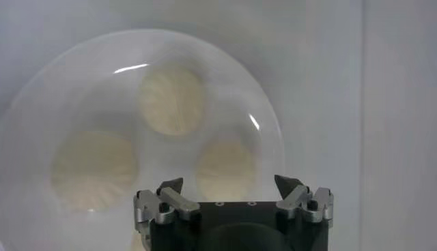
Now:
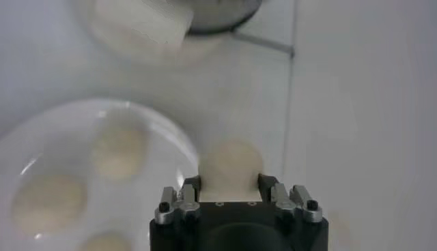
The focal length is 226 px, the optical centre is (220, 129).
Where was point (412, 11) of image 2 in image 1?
out of view
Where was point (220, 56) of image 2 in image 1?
out of view
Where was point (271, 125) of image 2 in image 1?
[333, 84]
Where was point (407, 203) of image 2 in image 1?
out of view
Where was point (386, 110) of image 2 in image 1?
out of view
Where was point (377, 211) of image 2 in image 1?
out of view
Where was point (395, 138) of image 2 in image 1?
out of view
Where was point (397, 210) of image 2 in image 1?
out of view
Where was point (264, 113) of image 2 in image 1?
[325, 69]
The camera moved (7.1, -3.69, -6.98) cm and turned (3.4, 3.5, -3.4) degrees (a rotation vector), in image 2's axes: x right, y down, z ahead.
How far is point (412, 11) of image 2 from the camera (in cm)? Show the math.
Same point in image 1: out of view, so can't triangulate
Depth by eye: about 56.5 cm
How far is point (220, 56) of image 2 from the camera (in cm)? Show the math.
Same point in image 1: out of view, so can't triangulate
Depth by eye: about 43.9 cm
